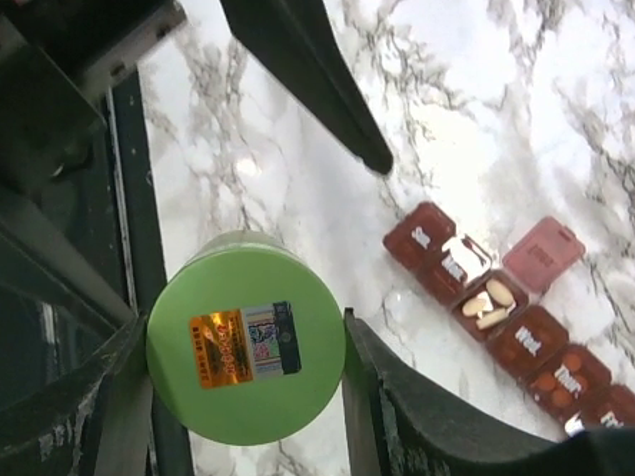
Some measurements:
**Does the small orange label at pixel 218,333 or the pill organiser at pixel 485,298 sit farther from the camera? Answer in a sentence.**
Between the pill organiser at pixel 485,298 and the small orange label at pixel 218,333, the one that lies farther from the camera is the pill organiser.

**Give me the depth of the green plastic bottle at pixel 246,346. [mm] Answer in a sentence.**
From the lens, the green plastic bottle at pixel 246,346 is about 136 millimetres away.

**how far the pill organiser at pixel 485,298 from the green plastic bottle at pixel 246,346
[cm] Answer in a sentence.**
Measured in 3D, the distance from the pill organiser at pixel 485,298 to the green plastic bottle at pixel 246,346 is 24 centimetres.

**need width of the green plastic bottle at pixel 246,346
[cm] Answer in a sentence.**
The estimated width of the green plastic bottle at pixel 246,346 is 5 centimetres.

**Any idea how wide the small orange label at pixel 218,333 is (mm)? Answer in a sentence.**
To fit around the small orange label at pixel 218,333, the fingers should spread 12 millimetres.

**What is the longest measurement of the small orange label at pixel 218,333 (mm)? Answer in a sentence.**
Measured along its longest side, the small orange label at pixel 218,333 is about 18 millimetres.

